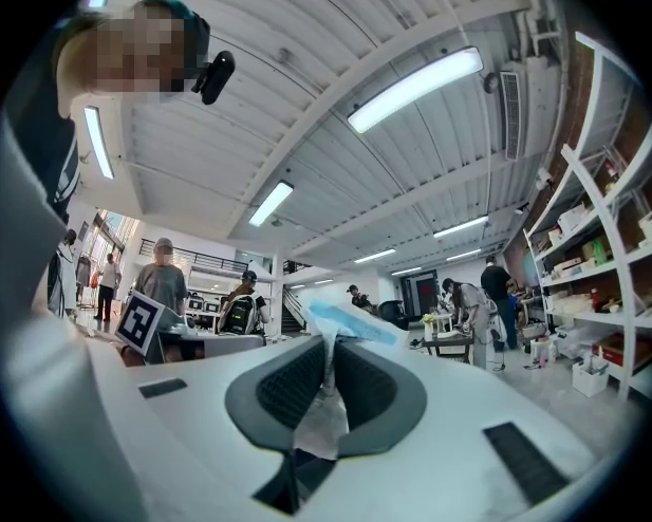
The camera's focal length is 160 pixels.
How far does the spot at pixel (206, 224) lie from the point of view of this shot in feet? Leave out the unit. -> 10.6
What distance is the spot at pixel (324, 222) from the camera at in feet? Leave out the unit. -> 11.3
Please identify which of the spot at pixel (281, 250) and the spot at pixel (422, 181) is nearest the camera. -> spot at pixel (422, 181)
Depth to the spot at pixel (283, 167), please. Answer in feet. Leave out the unit. -> 6.5
camera to the spot at pixel (390, 179) distance pls
Answer in feet. Leave out the unit. -> 7.3
Roughly how far is the spot at pixel (283, 167) from the spot at pixel (320, 179) in the actual scene in feet? Leave out the unit. -> 1.9
